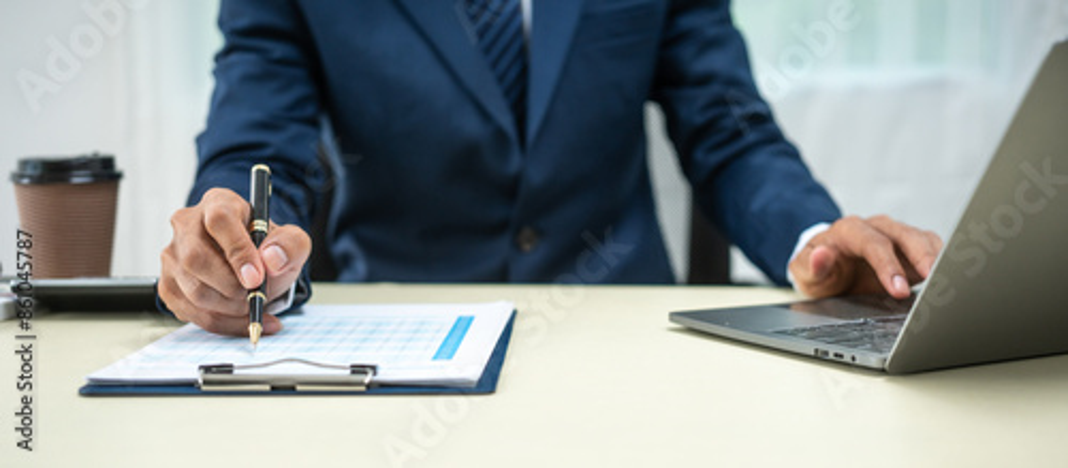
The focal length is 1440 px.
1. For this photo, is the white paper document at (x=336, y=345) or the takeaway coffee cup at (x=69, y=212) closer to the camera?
the white paper document
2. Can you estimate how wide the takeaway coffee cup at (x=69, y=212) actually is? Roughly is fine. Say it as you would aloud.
four inches
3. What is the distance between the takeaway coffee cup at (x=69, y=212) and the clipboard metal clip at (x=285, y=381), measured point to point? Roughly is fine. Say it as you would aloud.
fourteen inches
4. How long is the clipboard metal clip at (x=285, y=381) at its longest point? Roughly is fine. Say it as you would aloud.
four inches
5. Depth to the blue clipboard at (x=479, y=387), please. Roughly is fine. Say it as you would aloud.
thirty-three inches
